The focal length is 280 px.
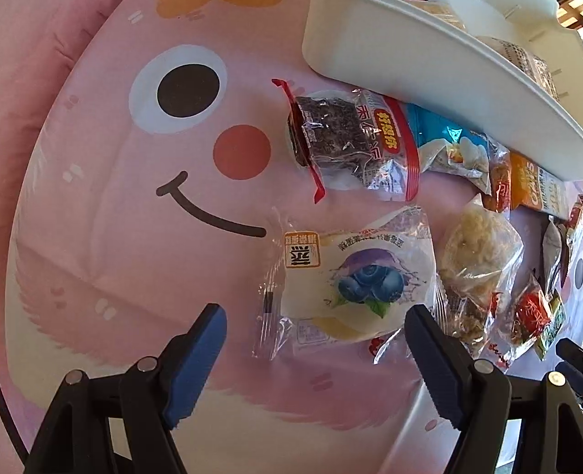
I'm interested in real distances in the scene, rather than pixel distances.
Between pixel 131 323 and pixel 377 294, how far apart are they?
0.14 m

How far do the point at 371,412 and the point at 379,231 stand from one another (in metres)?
0.14

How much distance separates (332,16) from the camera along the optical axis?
10.2 centimetres

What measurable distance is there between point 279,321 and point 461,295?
111mm

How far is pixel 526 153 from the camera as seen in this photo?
0.17 m

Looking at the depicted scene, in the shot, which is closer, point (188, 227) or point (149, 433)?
point (149, 433)

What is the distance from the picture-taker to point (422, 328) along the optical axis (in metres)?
0.09

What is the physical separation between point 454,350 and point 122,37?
0.895 feet

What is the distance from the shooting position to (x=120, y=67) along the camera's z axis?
146 mm

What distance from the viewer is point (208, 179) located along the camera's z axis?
155 millimetres

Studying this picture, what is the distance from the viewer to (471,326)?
0.460ft

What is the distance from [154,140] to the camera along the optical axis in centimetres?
15.0

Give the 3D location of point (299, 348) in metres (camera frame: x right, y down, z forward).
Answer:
(0.004, 0.067, 0.160)

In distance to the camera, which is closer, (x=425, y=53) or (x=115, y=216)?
(x=425, y=53)

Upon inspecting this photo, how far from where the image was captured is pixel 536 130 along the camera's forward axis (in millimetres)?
130

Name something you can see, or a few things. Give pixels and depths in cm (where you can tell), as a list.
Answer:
- blue pack [456,145]: 15.3 cm
- blueberry bun [359,282]: 12.3 cm
- cartoon-face cloth [141,245]: 14.9 cm
- white bin [405,59]: 11.8 cm
- barcode-printed pack [526,59]

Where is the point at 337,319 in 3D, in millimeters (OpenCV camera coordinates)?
(21, 39, 128)
